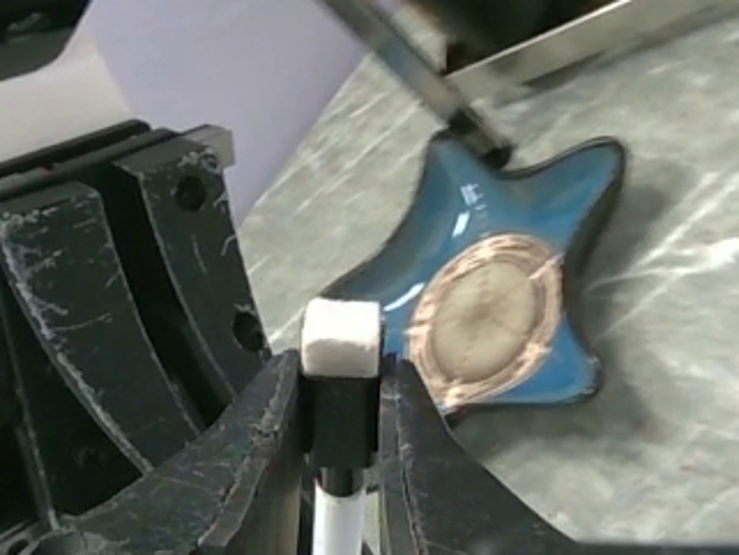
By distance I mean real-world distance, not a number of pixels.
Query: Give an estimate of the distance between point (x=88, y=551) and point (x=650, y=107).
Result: 47 cm
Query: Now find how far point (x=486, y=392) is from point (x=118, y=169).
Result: 31 cm
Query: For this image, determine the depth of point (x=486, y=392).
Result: 46 cm
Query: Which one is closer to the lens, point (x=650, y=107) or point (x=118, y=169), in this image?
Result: point (x=118, y=169)
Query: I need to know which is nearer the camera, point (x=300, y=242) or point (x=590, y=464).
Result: point (x=590, y=464)
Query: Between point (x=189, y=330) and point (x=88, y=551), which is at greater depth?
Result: point (x=189, y=330)
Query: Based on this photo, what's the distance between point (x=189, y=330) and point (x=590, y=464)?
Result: 28 cm
